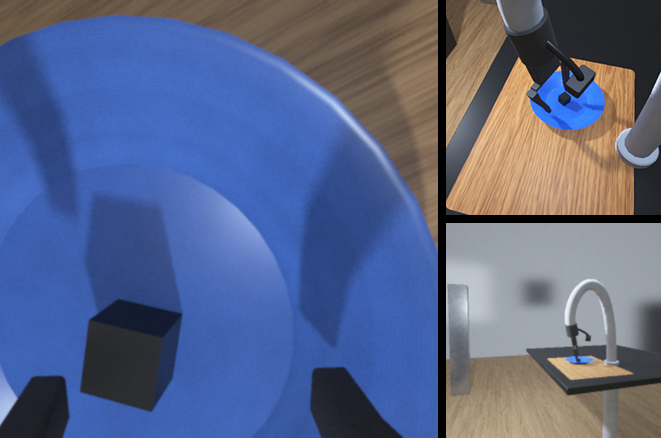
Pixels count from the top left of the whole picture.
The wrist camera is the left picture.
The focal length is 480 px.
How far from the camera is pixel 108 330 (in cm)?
13.6

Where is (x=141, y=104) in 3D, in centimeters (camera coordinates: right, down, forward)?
(-2.3, -3.4, 14.2)

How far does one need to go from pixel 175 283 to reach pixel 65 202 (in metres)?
0.04

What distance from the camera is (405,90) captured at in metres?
0.14

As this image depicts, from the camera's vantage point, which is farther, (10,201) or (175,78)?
(10,201)

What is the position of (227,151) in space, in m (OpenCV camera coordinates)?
(0.002, -0.020, 0.141)

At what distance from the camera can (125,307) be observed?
152mm

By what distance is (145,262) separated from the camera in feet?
0.51

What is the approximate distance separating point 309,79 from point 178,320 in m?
0.08

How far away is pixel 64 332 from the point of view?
6.43 inches

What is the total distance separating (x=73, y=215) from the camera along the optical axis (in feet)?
0.52

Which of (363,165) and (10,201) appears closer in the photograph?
(363,165)

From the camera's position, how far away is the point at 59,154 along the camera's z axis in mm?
153

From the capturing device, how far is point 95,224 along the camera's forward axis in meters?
0.16

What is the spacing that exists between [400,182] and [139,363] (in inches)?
3.35

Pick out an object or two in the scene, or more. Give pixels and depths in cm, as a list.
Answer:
- cube (130, 353): 13.5 cm
- plate (163, 220): 15.3 cm

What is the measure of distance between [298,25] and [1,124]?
3.77 inches
